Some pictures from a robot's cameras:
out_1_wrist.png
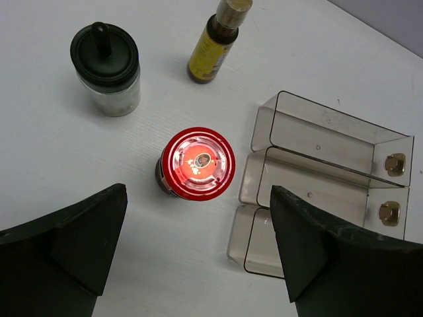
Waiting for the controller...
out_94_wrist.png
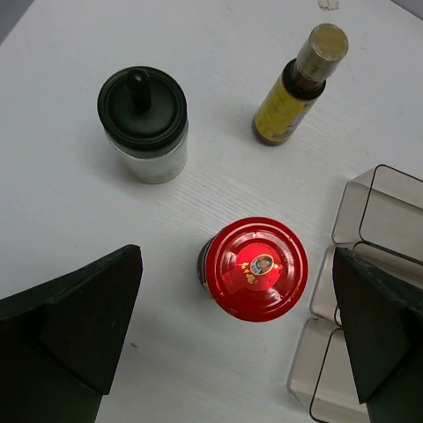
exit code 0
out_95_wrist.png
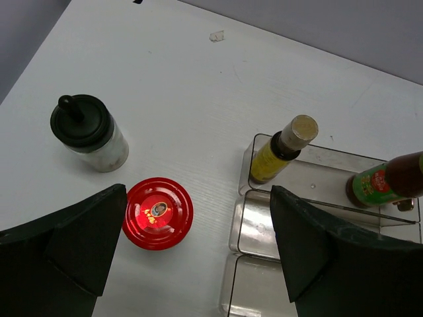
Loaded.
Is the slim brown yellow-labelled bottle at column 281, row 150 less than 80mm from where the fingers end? No.
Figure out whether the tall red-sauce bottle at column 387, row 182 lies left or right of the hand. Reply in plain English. The lateral correction needed for the tall red-sauce bottle at column 387, row 182 is to the right.
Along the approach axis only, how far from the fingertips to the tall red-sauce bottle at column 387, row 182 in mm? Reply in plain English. Ignoring sideways offset, the tall red-sauce bottle at column 387, row 182 is ahead of the fingertips along the gripper's pointing direction by 101mm.
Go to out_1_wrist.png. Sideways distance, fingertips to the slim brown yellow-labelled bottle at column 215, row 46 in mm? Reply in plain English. Taken left-right from the claw, the slim brown yellow-labelled bottle at column 215, row 46 is located 13mm right.
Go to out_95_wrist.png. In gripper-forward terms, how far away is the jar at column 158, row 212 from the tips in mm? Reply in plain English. Along the tool axis, the jar at column 158, row 212 sits beyond the tool tip by 29mm.
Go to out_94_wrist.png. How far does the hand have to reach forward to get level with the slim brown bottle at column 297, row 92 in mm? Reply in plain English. Along the gripper's pointing direction, the slim brown bottle at column 297, row 92 lies ahead of the fingertips by 162mm.
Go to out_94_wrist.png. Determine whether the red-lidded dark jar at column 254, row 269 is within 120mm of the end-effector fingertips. Yes.
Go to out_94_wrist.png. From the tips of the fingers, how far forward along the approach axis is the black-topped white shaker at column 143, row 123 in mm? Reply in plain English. Moving straight along its axis, the tool tip reaches the level of the black-topped white shaker at column 143, row 123 after 120mm.
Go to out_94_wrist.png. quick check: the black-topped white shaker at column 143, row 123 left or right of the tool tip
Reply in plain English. Aligning the TCP with the black-topped white shaker at column 143, row 123 requires a shift to the left.
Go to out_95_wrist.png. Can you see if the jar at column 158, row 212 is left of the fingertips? Yes.
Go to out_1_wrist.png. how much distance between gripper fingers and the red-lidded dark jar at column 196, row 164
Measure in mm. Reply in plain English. The distance from the fingertips to the red-lidded dark jar at column 196, row 164 is 77mm.
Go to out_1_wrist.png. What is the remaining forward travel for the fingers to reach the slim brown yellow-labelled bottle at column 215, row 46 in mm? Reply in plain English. The axial distance from the jaws to the slim brown yellow-labelled bottle at column 215, row 46 is 197mm.
